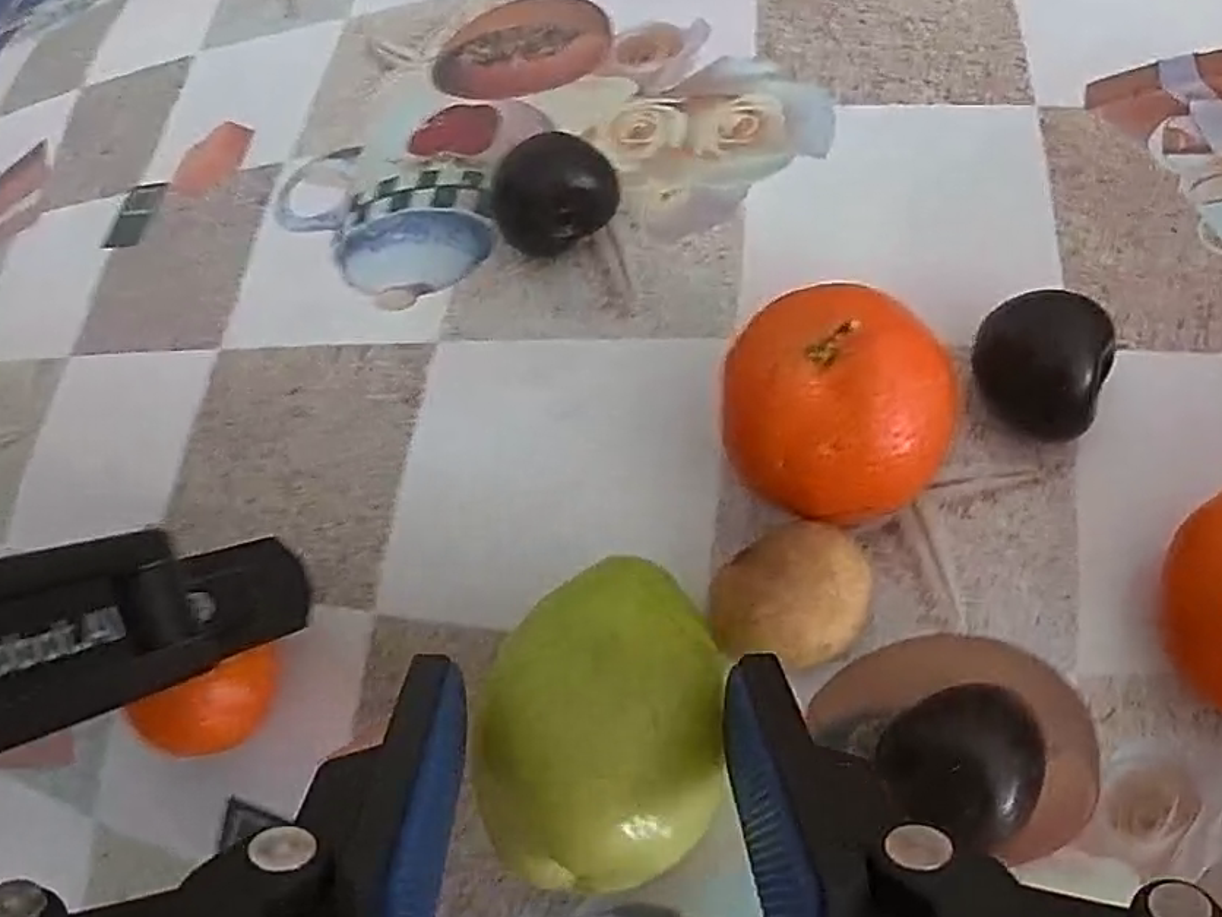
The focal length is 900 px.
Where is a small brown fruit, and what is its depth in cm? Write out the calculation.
Location: (792, 591)
Opposite edges: (717, 574), (870, 613)
Span in the image = √((870 - 717)² + (613 - 574)²) = 158 px
Physical span ≈ 2.5 cm
Depth = focal length × physical span / span in the image = 900 × 2.5 / 158 = 14.2 cm
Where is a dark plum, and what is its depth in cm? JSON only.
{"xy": [971, 764], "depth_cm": 11.5}
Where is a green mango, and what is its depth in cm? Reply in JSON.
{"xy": [602, 723], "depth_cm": 10.3}
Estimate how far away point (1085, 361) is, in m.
0.130
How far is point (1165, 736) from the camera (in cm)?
12.0
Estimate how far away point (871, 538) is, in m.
0.150
